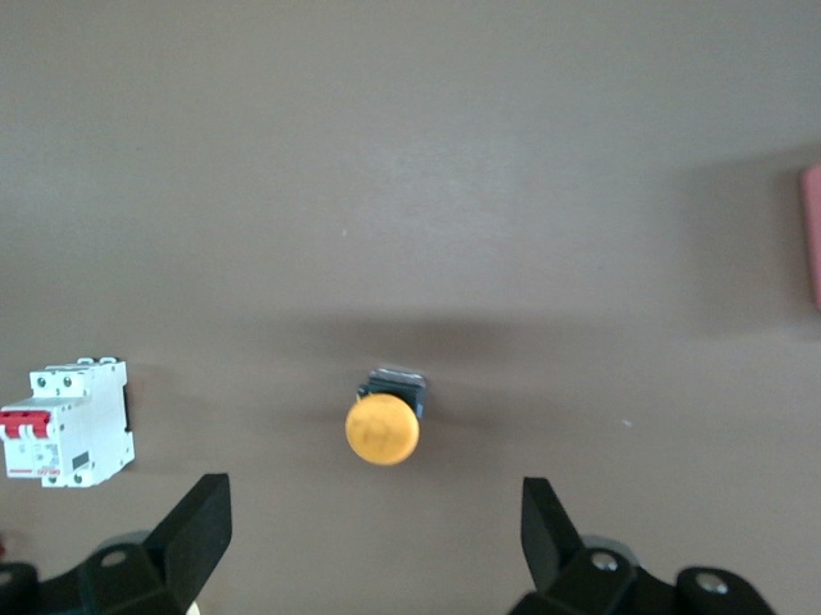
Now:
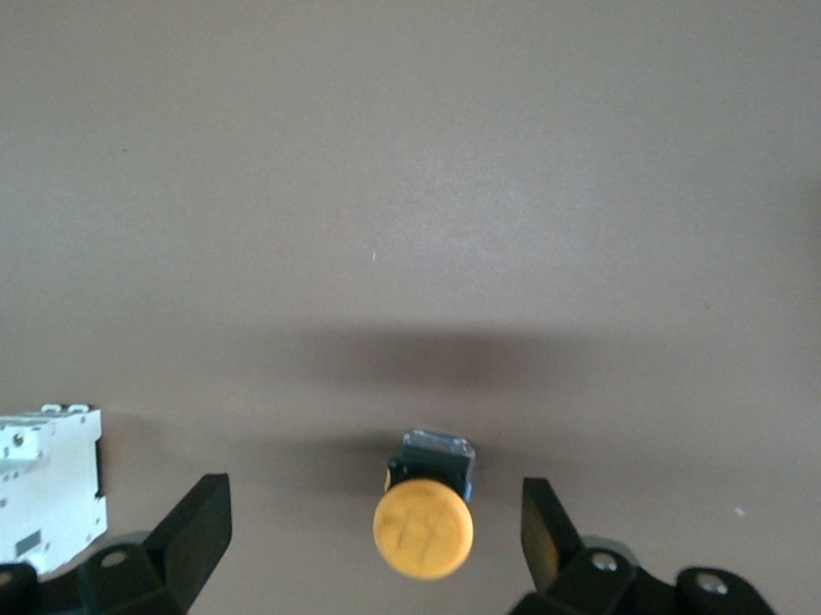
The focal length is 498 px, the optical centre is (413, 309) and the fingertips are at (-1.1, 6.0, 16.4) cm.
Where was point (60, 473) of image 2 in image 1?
[100, 409]
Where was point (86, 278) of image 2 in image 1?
[110, 254]
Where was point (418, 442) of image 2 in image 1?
[382, 376]
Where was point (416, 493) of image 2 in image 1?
[376, 402]
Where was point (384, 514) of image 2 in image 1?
[353, 419]
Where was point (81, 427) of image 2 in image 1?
[112, 374]
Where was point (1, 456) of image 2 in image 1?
[54, 395]
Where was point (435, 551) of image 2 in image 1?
[391, 444]
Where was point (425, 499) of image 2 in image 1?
[382, 406]
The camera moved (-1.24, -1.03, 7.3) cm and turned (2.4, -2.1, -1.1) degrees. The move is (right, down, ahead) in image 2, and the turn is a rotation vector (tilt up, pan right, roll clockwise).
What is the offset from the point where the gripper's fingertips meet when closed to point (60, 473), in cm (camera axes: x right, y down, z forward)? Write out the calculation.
Same point in image 1: (100, 409)
Lens distortion: small
Corrected for the turn = (100, 409) rotated by (-2.4, 2.1, 1.1) degrees = (120, 423)
Shift in x = 120 - 60 = 60 px
Pixels from centre = 120 - 413 = -293 px
Depth = (focal length * move right - pixels from centre * move ahead) / shift = (498 * (-1.24) - (-293) * 7.3) / 60 = (-617.52 - (-2138.9)) / 60 = 1521.38 / 60 = 25.4 cm
Right of the camera ≈ -18.3 cm
Down from the camera ≈ 8.5 cm
Offset = (right, down, depth) - fingertips = (-18.3, 8.5, 25.4) - (-1.1, 6.0, 16.4) = (-17.2, 2.5, 9.0) cm
Between the fingers? no
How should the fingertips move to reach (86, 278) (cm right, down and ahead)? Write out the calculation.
Same point in image 1: (110, 254)
Lens distortion: small
Corrected for the turn = (110, 254) rotated by (-2.4, 2.1, 1.1) degrees = (136, 270)
Shift in x = 136 - 86 = 50 px
Pixels from centre = 136 - 413 = -277 px
Depth = (focal length * move right - pixels from centre * move ahead) / shift = (498 * (-1.24) - (-277) * 7.3) / 50 = (-617.52 - (-2022.1)) / 50 = 1404.58 / 50 = 28.1 cm
Right of the camera ≈ -18.7 cm
Down from the camera ≈ -1.8 cm
Offset = (right, down, depth) - fingertips = (-18.7, -1.8, 28.1) - (-1.1, 6.0, 16.4) = (-17.6, -7.8, 11.7) cm
Between the fingers? no
